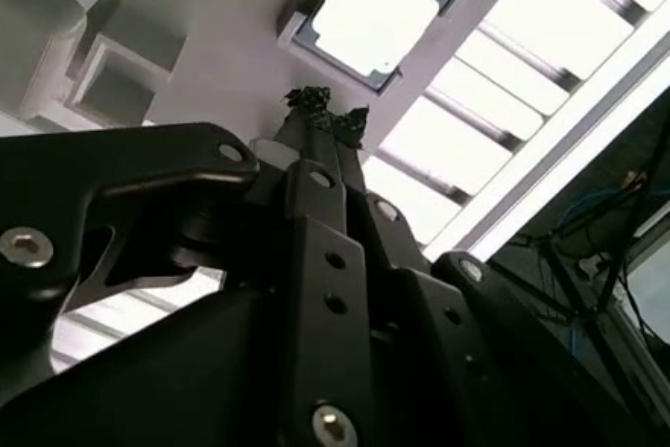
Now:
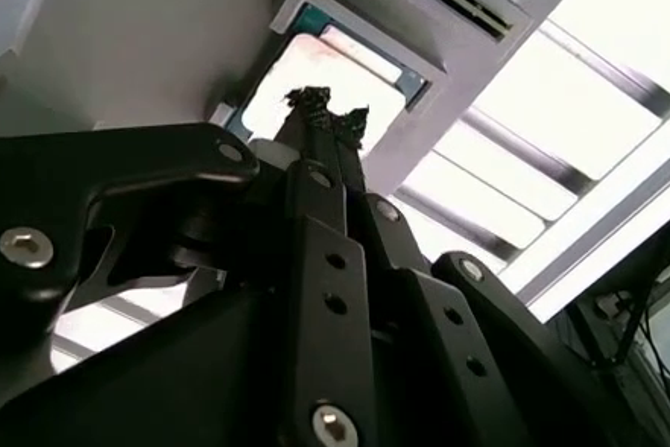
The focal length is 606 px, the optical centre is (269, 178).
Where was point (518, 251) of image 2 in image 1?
[522, 143]
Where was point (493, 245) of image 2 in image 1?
[501, 140]
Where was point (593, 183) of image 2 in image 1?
[581, 82]
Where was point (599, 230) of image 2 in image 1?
[586, 123]
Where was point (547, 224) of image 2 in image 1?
[545, 118]
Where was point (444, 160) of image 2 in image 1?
[463, 64]
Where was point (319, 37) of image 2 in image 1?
out of view
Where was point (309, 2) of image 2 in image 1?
out of view
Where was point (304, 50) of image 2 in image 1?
out of view
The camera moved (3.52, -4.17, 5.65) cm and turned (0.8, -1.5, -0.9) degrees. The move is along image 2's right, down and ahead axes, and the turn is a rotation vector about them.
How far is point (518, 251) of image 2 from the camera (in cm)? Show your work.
Same point in image 1: (522, 143)
Lens distortion: small
With the camera's turn undone = (522, 143) rotated by (-0.8, 1.5, 0.9) degrees = (541, 155)
Parallax in y = 155 - 251 = -96 px
Pixels from centre = 155 - 178 = -23 px
Depth = (focal length × move down - pixels from centre × move ahead) / parallax = (606 × (-4.17) - (-23) × 5.65) / (-96) = (-2527.02 - (-129.95)) / (-96) = -2397.07 / (-96) = 25.0 cm
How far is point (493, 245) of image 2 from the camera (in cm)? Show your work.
Same point in image 1: (501, 140)
Lens distortion: small
With the camera's turn undone = (501, 140) rotated by (-0.8, 1.5, 0.9) degrees = (520, 152)
Parallax in y = 152 - 245 = -93 px
Pixels from centre = 152 - 178 = -26 px
Depth = (focal length × move down - pixels from centre × move ahead) / parallax = (606 × (-4.17) - (-26) × 5.65) / (-93) = (-2527.02 - (-146.9)) / (-93) = -2380.12 / (-93) = 25.6 cm
